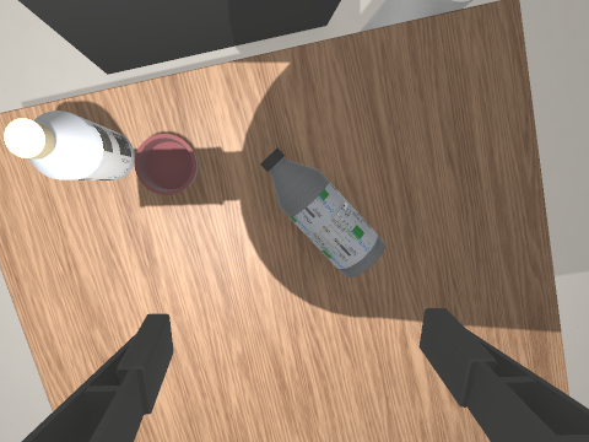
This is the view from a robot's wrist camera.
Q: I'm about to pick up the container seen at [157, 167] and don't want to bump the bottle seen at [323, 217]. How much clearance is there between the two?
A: 78 mm.
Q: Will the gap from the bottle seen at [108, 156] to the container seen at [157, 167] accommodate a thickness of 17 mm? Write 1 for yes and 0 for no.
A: 0
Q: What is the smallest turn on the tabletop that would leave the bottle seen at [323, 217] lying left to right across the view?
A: 47°.
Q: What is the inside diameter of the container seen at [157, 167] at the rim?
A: 64 mm.
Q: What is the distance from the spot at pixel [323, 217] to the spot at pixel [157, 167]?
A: 221 mm.
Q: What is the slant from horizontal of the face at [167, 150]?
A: 0°.
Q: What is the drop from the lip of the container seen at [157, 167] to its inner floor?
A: 27 mm.
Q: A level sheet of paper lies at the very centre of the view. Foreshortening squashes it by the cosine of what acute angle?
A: 12°.
